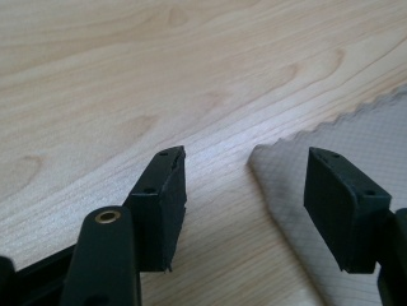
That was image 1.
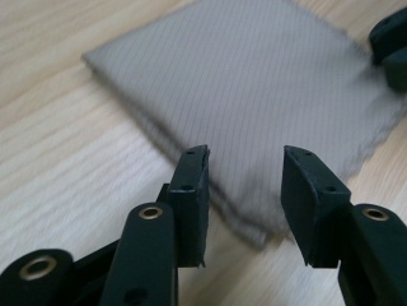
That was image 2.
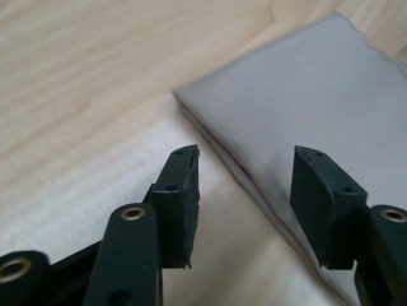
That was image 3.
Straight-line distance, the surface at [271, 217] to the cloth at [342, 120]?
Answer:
6.6 cm.
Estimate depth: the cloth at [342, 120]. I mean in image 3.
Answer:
13.8 cm.
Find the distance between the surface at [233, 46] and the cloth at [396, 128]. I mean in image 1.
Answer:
9.7 cm.
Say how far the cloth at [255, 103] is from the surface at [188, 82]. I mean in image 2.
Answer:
3.5 cm.
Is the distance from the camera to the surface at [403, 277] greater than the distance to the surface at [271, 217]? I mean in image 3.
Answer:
No.
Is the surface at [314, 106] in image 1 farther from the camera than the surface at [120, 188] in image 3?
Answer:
Yes.
